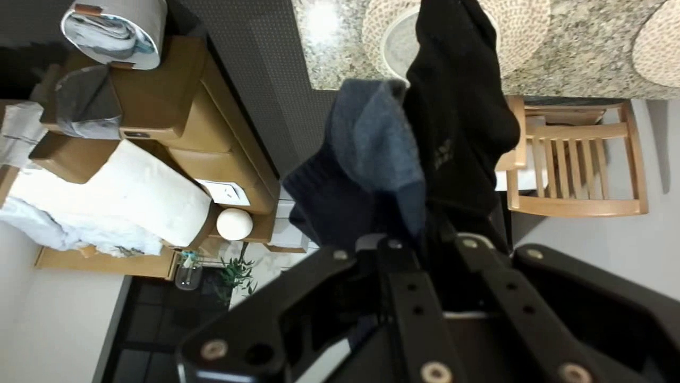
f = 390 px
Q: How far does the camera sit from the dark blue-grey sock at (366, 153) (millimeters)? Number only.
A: 140
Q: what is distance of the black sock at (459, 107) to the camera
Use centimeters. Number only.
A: 16.4
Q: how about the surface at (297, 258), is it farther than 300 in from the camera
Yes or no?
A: No
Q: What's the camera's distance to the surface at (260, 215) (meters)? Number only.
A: 3.592
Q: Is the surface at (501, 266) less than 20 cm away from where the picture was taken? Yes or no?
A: Yes
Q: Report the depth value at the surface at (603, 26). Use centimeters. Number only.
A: 78.6
